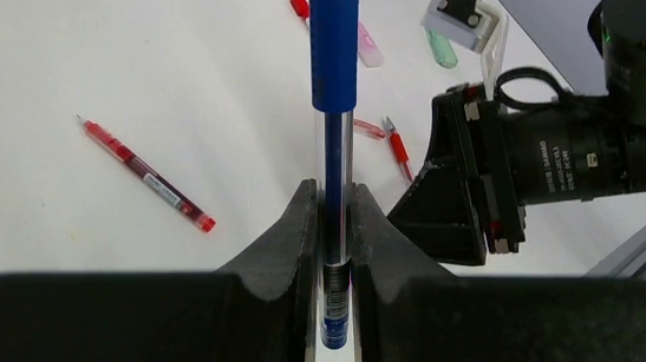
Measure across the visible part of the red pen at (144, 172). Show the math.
Actual size ≈ 12.6 cm
Edge pixels: (77, 115), (211, 229)
Size in pixels = √((211 - 77)² + (229 - 115)²) = 176 px
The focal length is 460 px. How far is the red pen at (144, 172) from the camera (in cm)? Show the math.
Depth = focal length · actual size / size in pixels = 460 · 12.6 / 176 = 32.9 cm
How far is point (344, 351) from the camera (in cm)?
31.2
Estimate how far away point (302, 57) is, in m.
0.469
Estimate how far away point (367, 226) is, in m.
0.105
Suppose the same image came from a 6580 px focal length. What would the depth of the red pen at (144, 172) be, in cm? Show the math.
Depth = focal length · actual size / size in pixels = 6580 · 12.6 / 176 = 471.1 cm
